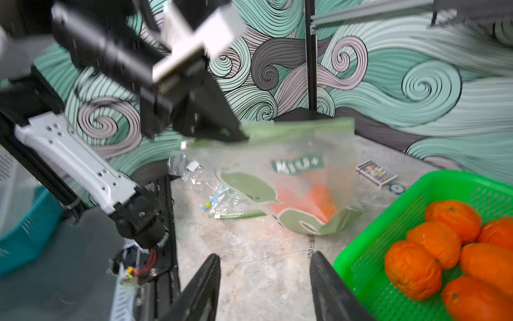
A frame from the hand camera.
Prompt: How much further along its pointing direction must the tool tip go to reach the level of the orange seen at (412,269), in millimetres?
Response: 113mm

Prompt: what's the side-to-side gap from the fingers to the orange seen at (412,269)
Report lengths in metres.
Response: right by 0.226m

